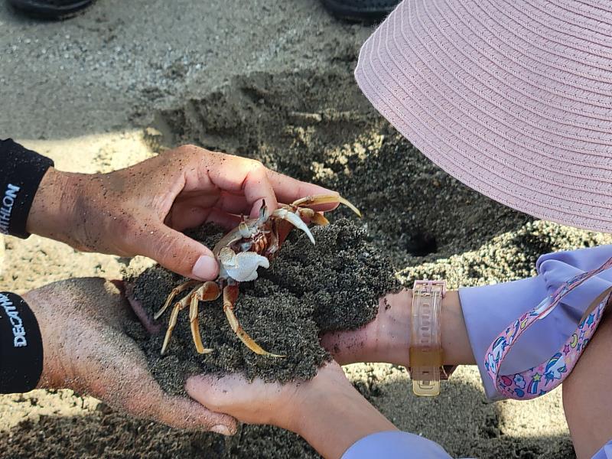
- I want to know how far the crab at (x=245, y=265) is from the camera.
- 49.8 centimetres
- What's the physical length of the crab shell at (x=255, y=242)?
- 5.4 centimetres
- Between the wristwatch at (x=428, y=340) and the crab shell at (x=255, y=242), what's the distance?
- 10.6 centimetres
